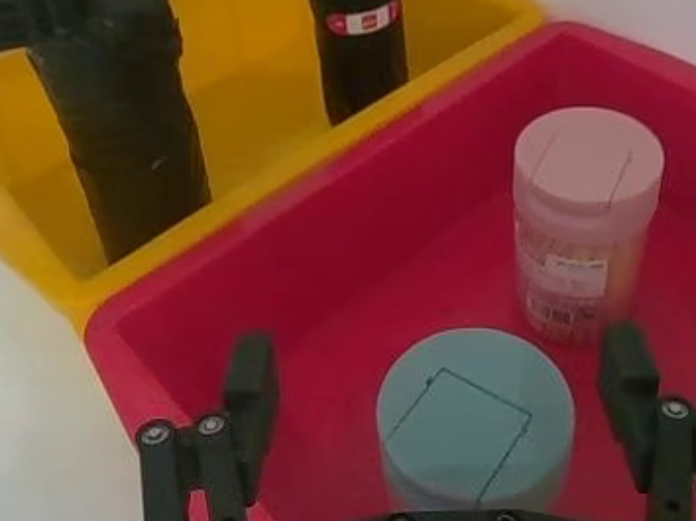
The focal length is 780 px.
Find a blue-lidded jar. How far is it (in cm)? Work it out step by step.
Position in the image: (474, 427)
Endpoints: (378, 417), (572, 420)
Apparent size = sqrt((572 - 378)^2 + (420 - 417)^2) = 194 px
Real size: about 4.7 cm
Distance = focal length * real size / apparent size = 780 * 4.7 / 194 = 18.9 cm
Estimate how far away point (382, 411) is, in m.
0.190
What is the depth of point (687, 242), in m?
0.326
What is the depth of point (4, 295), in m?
0.335
